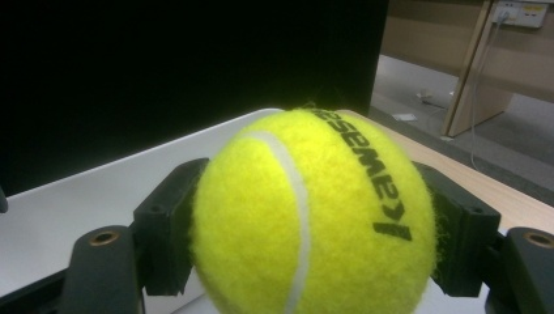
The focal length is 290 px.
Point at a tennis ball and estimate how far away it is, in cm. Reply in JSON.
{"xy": [312, 232], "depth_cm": 5.6}
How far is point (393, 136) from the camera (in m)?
0.460
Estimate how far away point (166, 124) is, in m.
1.137
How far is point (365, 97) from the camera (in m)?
1.379
